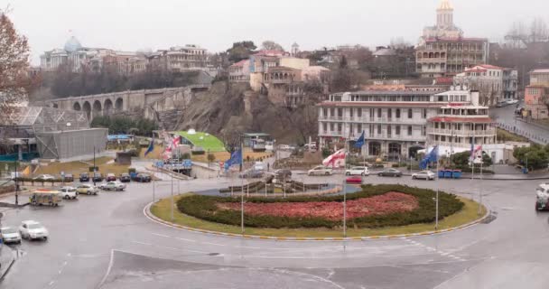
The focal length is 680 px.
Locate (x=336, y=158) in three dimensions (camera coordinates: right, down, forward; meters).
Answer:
(3.99, 0.90, 43.97)

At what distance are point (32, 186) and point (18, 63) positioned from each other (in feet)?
114

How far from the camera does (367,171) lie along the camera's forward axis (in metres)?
70.9

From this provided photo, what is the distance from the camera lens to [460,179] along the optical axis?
66.0 m

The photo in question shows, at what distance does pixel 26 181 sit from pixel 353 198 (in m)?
36.4

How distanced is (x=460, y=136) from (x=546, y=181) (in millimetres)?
16477

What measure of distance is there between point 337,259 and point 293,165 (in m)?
44.5

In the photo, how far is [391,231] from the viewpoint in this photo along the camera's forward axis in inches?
1581

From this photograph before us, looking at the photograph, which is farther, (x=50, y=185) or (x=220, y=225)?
(x=50, y=185)

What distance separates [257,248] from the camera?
119 ft

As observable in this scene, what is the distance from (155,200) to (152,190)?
8095 millimetres

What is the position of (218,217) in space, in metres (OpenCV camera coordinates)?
(-3.59, 4.62, 43.31)

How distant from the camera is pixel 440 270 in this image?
31.3 m

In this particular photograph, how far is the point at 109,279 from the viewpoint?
30.3 meters

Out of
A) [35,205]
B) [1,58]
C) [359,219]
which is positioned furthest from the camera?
[35,205]

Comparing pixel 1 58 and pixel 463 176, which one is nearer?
pixel 1 58

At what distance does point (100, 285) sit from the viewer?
29.2 metres

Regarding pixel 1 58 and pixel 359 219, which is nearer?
pixel 1 58

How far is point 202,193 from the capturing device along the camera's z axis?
182 ft

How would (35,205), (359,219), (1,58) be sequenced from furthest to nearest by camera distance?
(35,205) > (359,219) > (1,58)

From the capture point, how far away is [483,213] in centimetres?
4616

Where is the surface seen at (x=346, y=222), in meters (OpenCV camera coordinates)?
(4.40, 4.78, 41.69)

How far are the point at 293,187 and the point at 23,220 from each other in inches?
815
